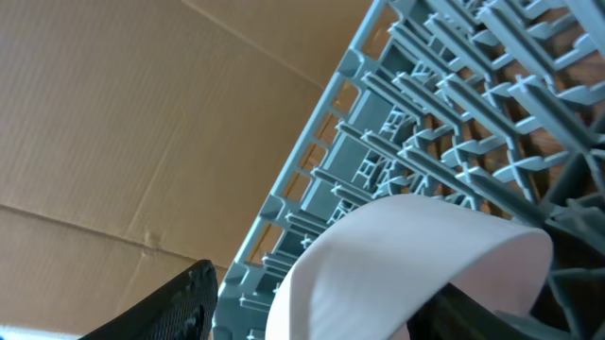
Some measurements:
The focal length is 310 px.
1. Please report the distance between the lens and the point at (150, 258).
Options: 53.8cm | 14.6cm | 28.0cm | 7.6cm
53.8cm
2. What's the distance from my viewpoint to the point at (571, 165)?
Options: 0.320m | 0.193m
0.193m
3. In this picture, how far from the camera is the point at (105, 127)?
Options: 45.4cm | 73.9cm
45.4cm
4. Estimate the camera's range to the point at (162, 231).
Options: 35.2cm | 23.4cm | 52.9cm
52.9cm
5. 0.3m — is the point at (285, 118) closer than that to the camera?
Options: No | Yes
No
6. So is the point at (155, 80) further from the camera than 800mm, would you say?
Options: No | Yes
No
